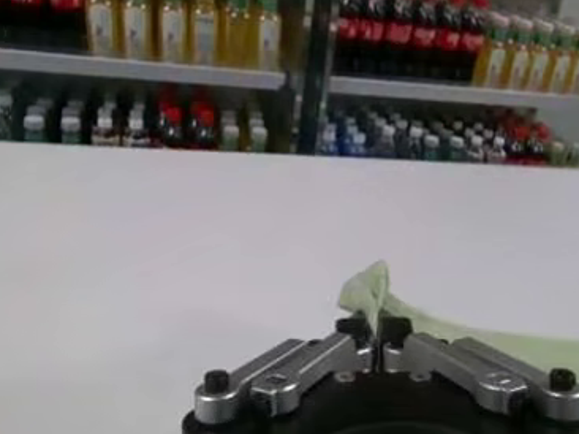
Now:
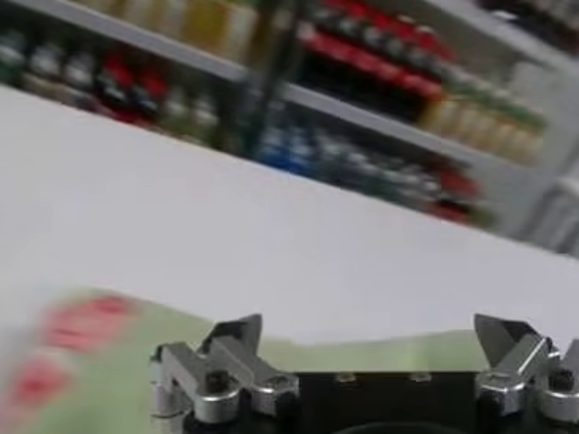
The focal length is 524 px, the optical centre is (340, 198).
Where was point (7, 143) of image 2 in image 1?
[73, 197]
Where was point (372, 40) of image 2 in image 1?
[402, 10]
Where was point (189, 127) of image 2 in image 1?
[244, 146]
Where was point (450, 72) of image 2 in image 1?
[490, 19]
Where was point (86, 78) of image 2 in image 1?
[140, 125]
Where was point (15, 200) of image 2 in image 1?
[89, 246]
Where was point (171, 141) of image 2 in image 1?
[223, 158]
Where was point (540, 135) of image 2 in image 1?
out of view
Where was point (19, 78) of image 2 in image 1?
[86, 141]
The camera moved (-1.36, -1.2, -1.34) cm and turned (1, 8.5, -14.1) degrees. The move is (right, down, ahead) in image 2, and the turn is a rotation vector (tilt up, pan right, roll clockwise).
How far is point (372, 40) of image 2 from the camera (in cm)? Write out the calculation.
Match in image 1: (402, 10)
Lens distortion: small
Corrected for the turn = (402, 10) rotated by (-1, -8.5, 14.1) degrees = (367, 33)
Parallax in y = 33 - 40 = -7 px, too small to triangulate
Depth ~ 133.4 cm
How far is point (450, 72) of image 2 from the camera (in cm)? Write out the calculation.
Match in image 1: (490, 19)
Lens distortion: small
Corrected for the turn = (490, 19) rotated by (-1, -8.5, 14.1) degrees = (445, 66)
Parallax in y = 66 - 72 = -6 px, too small to triangulate
Depth ~ 146.5 cm
